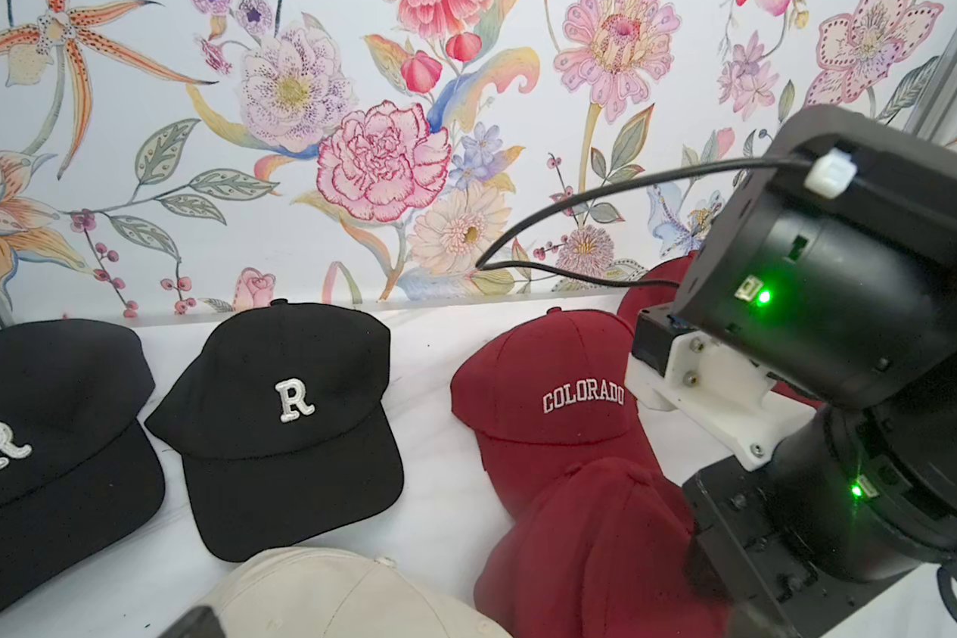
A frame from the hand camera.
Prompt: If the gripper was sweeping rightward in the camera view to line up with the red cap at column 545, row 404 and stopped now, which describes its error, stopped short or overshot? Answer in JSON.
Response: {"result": "stopped short"}

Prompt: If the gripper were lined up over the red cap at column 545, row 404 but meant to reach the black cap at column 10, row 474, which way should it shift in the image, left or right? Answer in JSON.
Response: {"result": "left"}

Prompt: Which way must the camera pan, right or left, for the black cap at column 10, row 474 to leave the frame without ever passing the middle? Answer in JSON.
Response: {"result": "right"}

